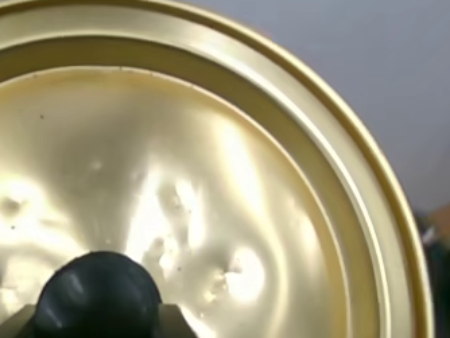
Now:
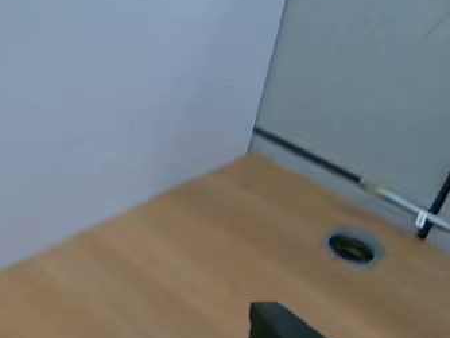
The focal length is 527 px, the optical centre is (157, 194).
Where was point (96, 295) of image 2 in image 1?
hidden
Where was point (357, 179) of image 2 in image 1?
out of view
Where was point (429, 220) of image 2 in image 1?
out of view
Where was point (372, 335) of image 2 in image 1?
out of view
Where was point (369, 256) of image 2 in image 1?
out of view
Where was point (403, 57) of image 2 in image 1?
out of view
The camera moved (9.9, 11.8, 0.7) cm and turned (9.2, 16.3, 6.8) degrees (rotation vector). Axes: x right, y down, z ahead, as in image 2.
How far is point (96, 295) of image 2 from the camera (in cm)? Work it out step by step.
Match in image 1: hidden, so can't triangulate
Estimated depth ≈ 54.3 cm
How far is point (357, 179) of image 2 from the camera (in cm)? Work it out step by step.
Match in image 1: out of view, so can't triangulate
Estimated depth ≈ 71.1 cm
